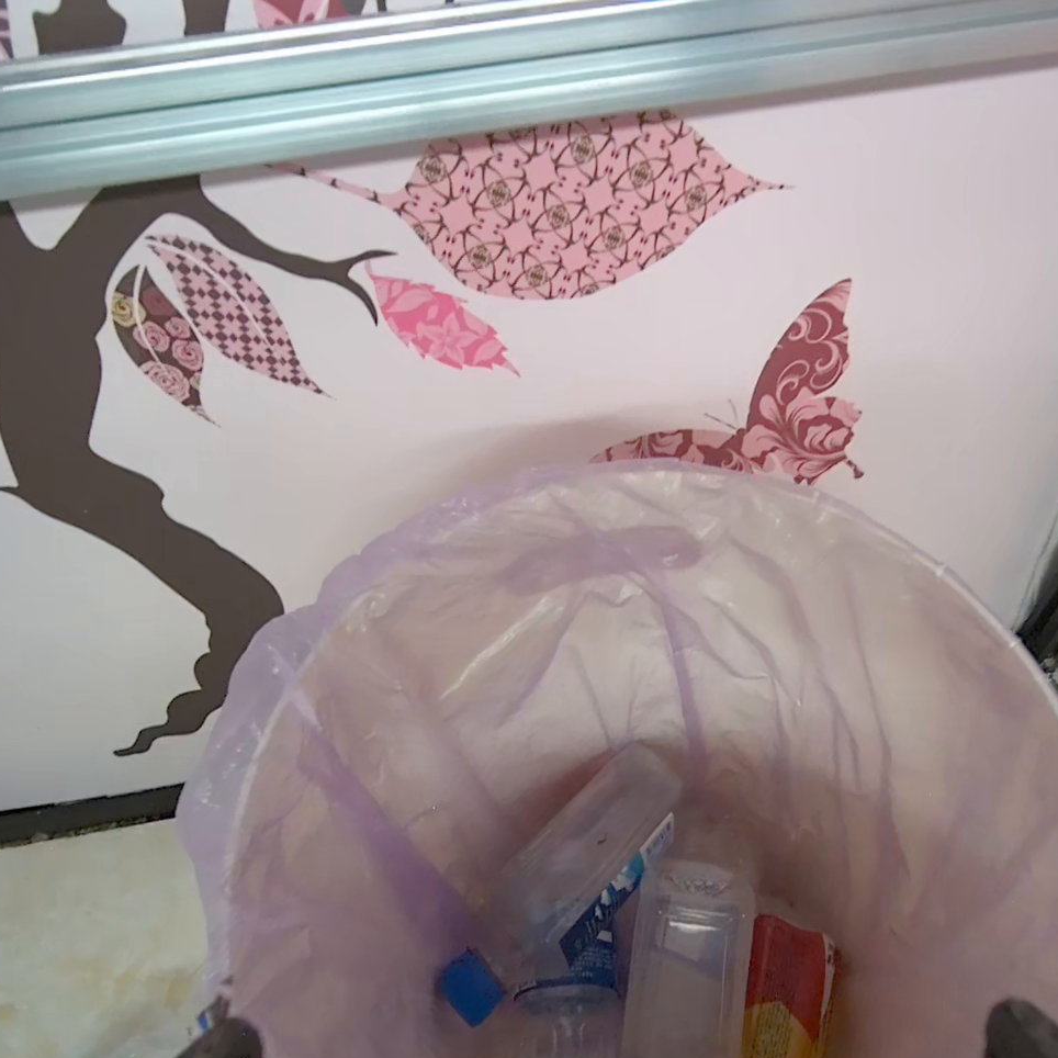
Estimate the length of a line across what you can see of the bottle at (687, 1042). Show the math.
Actual span ≈ 6.0 cm
Endpoints: (623, 1036), (739, 1047)
Span in the image = sqrt((739 - 623)^2 + (1047 - 1036)^2) = 117 px
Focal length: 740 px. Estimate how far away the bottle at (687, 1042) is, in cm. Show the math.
Distance from the camera = focal length * actual span / span in the image = 740 * 6.0 / 117 = 37.9 cm
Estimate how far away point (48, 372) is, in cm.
34.6
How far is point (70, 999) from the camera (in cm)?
47.9
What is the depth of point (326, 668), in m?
0.258
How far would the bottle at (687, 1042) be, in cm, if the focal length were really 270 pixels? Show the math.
Distance from the camera = focal length * actual span / span in the image = 270 * 6.0 / 117 = 13.8 cm
